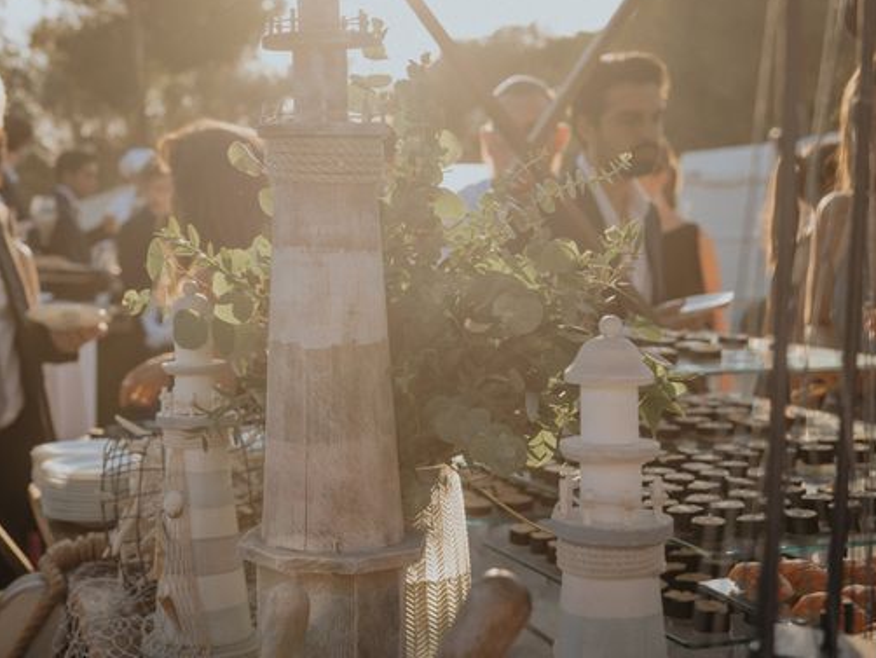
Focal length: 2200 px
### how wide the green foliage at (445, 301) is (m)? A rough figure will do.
Around 0.6 meters.

